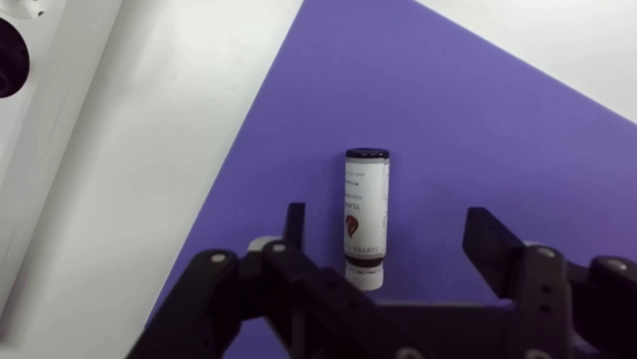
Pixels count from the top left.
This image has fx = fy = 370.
Please report how much more distance separates the camera from the bottle seen at x=366, y=207 than from the surface at x=527, y=322. -> about 11.6 centimetres
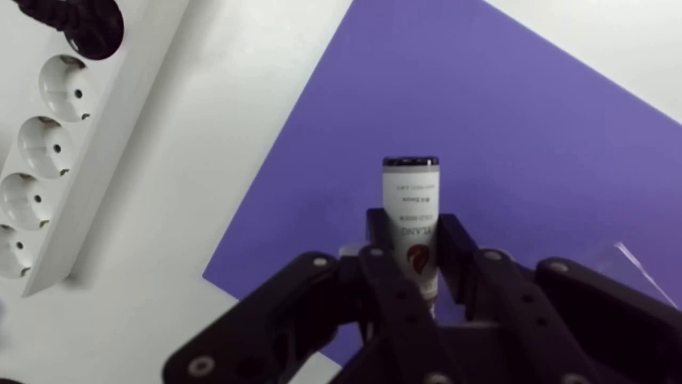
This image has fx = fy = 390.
Please report how much more distance separates the camera from the flat violet sheet seen at x=479, y=106 than from the small white bottle seen at x=408, y=184. -> about 8.5 centimetres
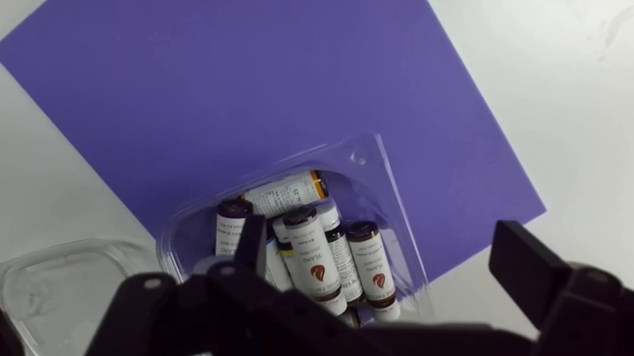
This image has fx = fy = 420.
Please report how much more distance separates the camera from the surface at x=493, y=299 than from the surface at x=252, y=339. -> about 25.2 centimetres
